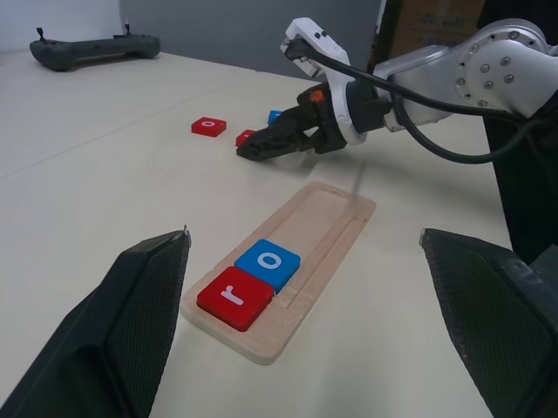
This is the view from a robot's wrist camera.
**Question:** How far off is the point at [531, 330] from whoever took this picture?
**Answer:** Depth: 6.2 centimeters.

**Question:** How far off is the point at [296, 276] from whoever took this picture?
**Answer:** Depth: 22.4 centimeters.

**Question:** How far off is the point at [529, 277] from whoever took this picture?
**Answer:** Depth: 6.8 centimeters.

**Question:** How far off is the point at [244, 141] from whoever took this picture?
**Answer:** Depth: 37.5 centimeters.

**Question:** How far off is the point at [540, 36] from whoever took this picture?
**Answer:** Depth: 25.4 centimeters.

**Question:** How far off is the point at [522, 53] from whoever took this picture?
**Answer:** Depth: 25.2 centimeters.

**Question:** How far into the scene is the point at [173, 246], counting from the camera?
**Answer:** Somewhere near 9.3 centimeters.

